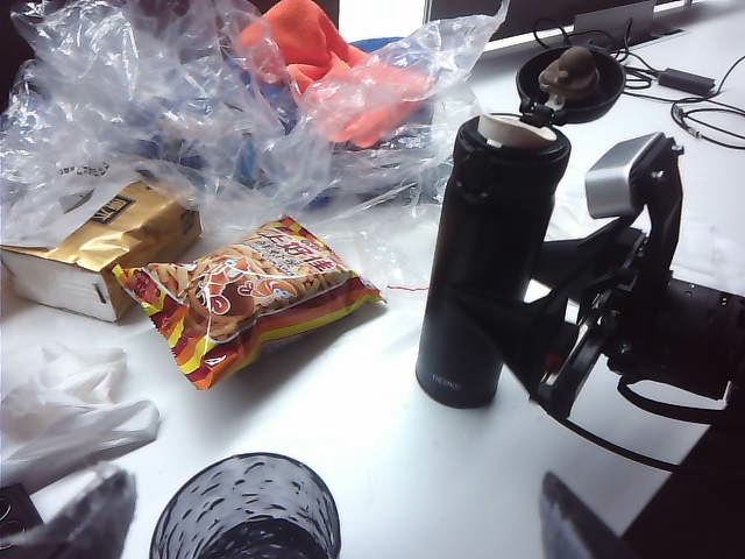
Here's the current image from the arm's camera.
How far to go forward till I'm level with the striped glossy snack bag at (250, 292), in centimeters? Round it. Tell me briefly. 26cm more.
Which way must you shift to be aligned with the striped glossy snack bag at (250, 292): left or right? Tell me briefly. left
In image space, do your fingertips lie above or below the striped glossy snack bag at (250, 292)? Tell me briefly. The fingertips appear below the striped glossy snack bag at (250, 292) in the picture.
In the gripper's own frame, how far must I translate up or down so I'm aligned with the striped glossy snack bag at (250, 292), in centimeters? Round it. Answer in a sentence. The gripper should go 11cm down.
